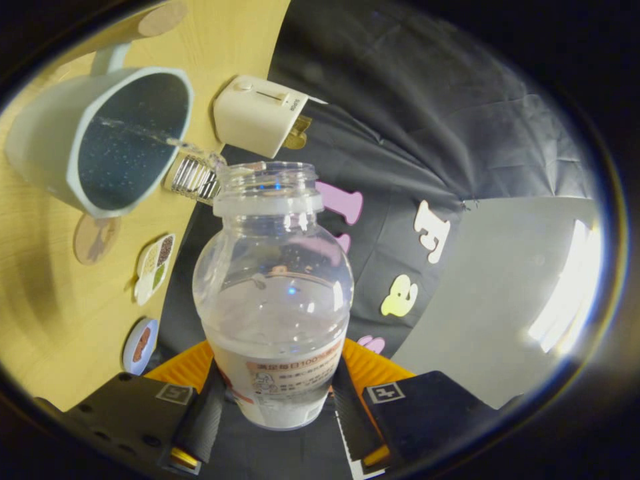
Q: is the bottle at (273, 293) closer than 9 centimeters to the camera
A: Yes
Q: i need the depth for the cream toaster at (259, 115)
Measure in cm. A rough figure will do.
A: Around 31 centimeters
Q: How far would I have to move to get from the round brown coaster at (97, 238) to the cream toaster at (259, 115) in a straight line, in cm? A rough figure will do.
A: Around 33 centimeters
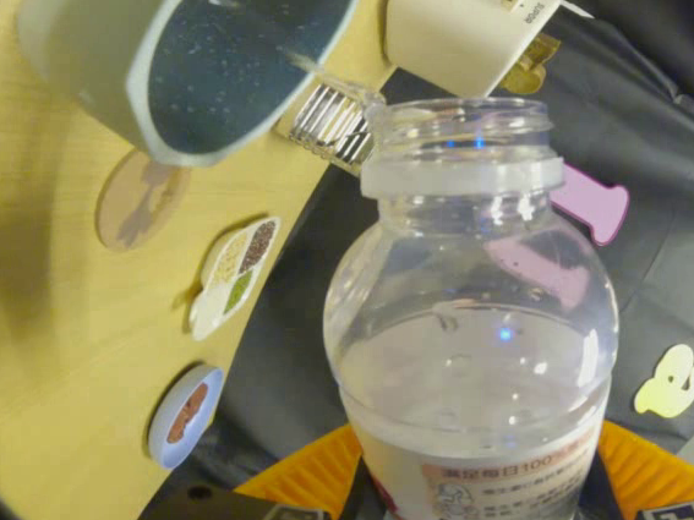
Q: is the white toaster at (463, 20) closer than 20 centimeters to the camera
A: No
Q: i need the depth for the point at (677, 273)
Measure in cm. A rough figure will do.
A: Around 76 centimeters
Q: How far would I have to move to get from the bottle at (471, 339) to the white toaster at (463, 20) in a straight line, in cm? A rough figure will do.
A: Around 38 centimeters
